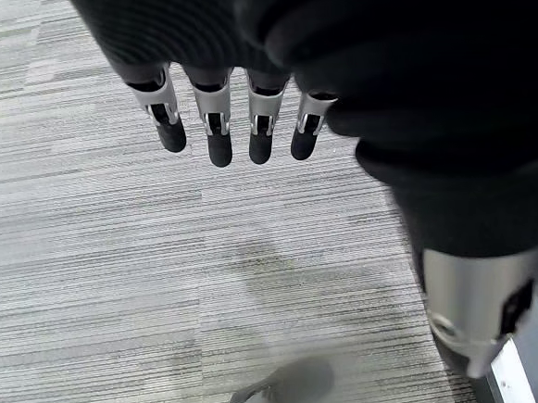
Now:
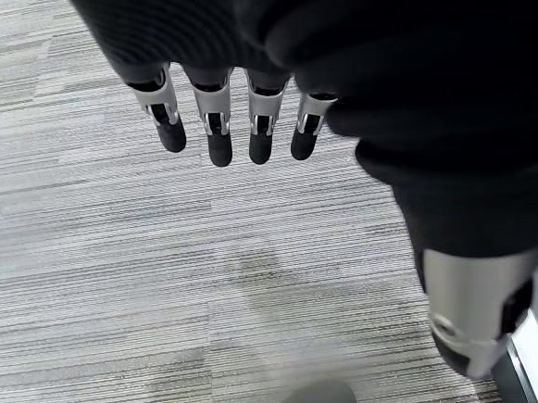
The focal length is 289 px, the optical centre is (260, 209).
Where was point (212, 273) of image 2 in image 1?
[202, 260]
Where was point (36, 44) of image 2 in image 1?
[25, 31]
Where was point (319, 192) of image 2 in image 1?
[306, 182]
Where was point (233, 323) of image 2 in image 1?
[222, 307]
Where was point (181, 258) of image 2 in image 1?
[172, 246]
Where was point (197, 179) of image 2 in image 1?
[188, 169]
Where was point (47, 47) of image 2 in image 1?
[36, 34]
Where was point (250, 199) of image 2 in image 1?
[239, 189]
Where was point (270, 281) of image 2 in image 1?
[258, 267]
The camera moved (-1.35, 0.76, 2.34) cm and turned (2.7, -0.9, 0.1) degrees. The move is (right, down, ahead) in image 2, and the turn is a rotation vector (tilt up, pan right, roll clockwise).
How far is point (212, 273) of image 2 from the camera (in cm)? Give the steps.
In image 1: (202, 260)
Lens distortion: small
Without the rotation = (202, 260) rotated by (-2.7, 0.9, -0.1) degrees = (206, 274)
Parallax in x = 206 - 212 = -6 px, too small to triangulate
Depth: about 51.7 cm
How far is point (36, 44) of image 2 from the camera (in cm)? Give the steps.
In image 1: (25, 31)
Lens distortion: small
Without the rotation = (25, 31) rotated by (-2.7, 0.9, -0.1) degrees = (38, 52)
Parallax in y = 52 - 44 = 8 px, too small to triangulate
Depth: about 80.3 cm
